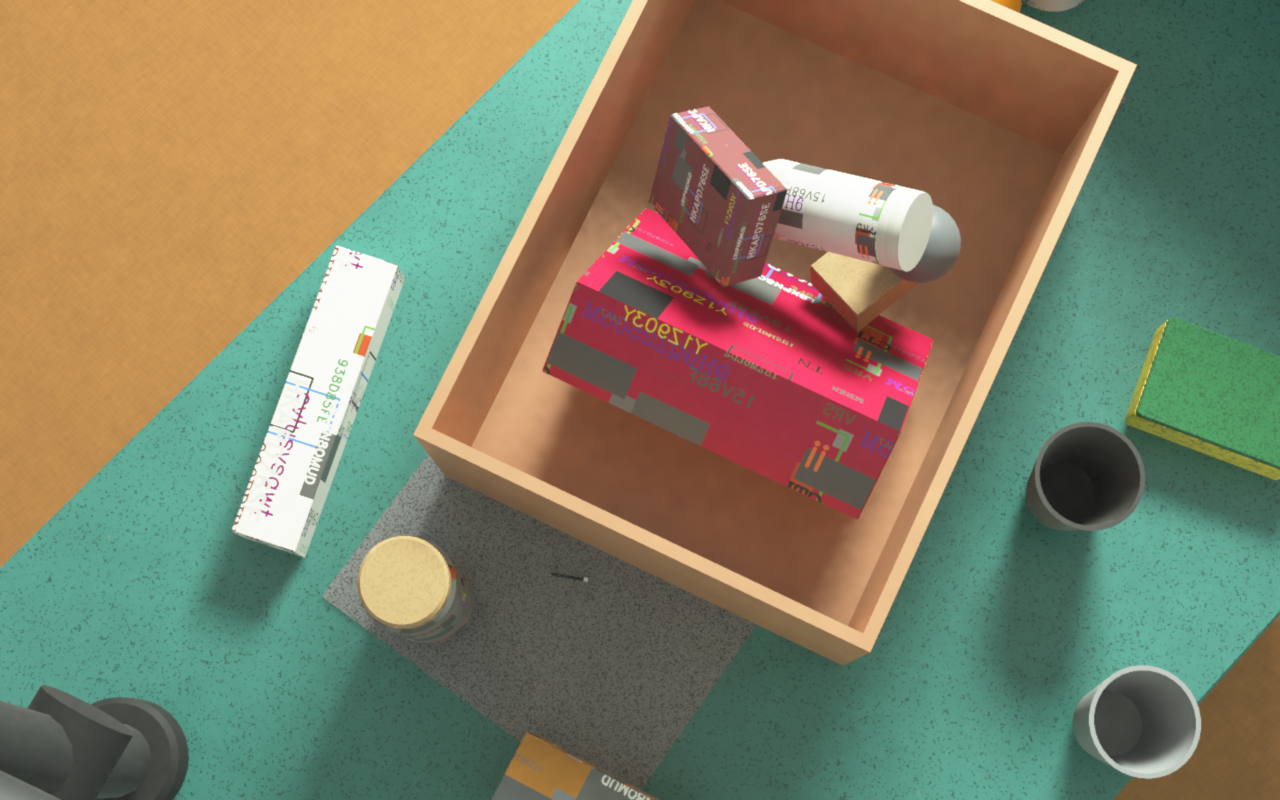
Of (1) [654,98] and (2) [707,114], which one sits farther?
(1) [654,98]

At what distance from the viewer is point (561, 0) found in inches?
86.67

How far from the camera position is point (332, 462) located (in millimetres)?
1293

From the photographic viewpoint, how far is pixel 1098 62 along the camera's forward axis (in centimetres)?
118.3

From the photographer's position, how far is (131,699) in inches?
49.41

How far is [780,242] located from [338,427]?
332 millimetres

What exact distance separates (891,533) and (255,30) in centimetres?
121.6

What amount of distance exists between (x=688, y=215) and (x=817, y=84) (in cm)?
23.5

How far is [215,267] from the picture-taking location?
2.148 metres

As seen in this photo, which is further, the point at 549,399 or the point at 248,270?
the point at 248,270

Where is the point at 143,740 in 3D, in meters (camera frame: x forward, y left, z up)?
(1.240, 0.323, -0.221)

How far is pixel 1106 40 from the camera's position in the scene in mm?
1365

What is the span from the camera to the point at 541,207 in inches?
46.01

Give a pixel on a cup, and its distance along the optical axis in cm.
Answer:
[1139, 722], 127.3 cm

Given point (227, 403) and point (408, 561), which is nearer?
point (408, 561)

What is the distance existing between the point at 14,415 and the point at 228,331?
253mm

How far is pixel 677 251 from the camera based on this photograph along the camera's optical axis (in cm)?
125.4

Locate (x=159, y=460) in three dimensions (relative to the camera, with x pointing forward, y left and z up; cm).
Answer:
(131.6, 33.1, -4.2)
